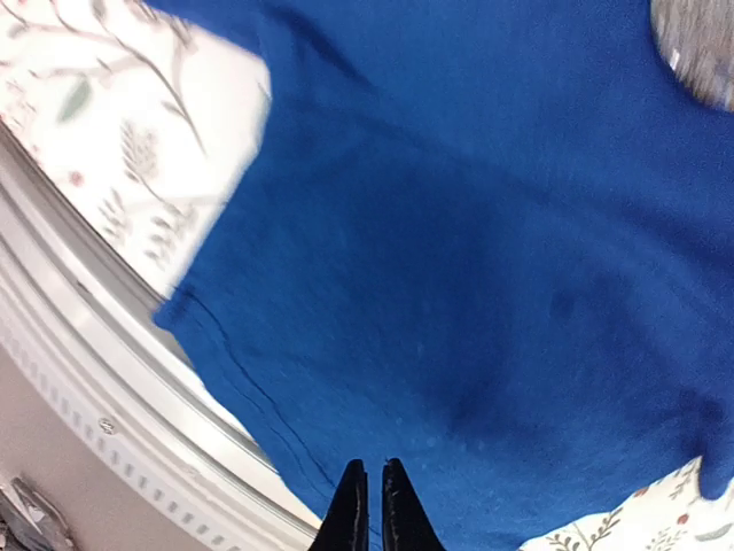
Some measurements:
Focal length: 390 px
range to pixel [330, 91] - 9.8 cm
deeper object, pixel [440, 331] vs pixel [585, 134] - Pixel [440, 331]
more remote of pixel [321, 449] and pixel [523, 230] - Pixel [321, 449]
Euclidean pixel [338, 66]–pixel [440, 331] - 8.0 cm
